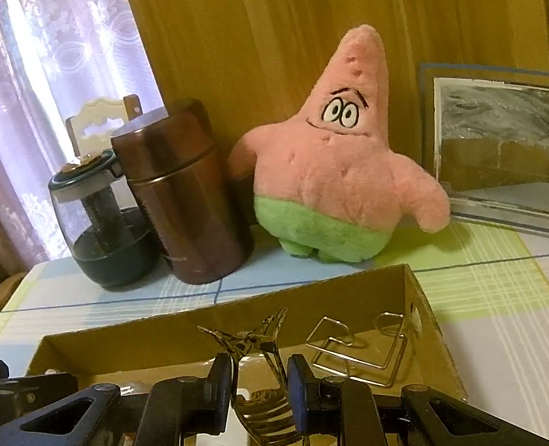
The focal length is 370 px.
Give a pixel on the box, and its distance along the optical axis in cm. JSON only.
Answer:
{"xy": [427, 321], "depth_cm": 23.0}

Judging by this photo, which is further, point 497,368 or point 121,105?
point 121,105

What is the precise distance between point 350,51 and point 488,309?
0.272 meters

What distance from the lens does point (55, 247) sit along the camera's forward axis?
1.599 m

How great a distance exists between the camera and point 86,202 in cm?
40.9

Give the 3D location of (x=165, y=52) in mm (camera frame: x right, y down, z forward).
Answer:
(-125, -204, 404)

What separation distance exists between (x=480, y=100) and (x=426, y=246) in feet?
0.564

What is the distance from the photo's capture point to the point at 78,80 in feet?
3.994

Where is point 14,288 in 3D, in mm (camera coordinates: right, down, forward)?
(-1370, 302, 1640)

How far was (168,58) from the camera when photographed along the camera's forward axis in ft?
1.335

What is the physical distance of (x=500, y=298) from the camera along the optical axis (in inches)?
11.58

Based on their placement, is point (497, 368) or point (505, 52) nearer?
point (497, 368)

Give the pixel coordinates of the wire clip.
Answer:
(355, 352)

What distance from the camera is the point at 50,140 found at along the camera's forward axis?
1317 mm

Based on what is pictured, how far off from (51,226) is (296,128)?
157.2 cm

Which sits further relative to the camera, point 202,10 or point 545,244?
point 202,10

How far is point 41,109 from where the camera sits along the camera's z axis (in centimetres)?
125.1

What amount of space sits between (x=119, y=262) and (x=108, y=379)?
0.505 ft

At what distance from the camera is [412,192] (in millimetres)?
338
